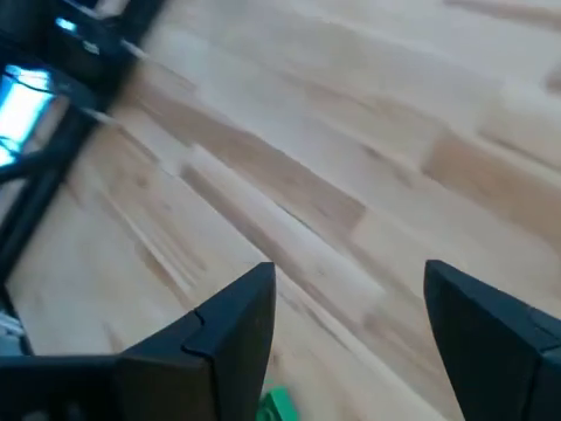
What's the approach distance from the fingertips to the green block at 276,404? 11.9cm
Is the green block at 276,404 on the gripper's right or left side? left
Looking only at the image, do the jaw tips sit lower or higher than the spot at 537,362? higher
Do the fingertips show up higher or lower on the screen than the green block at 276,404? higher
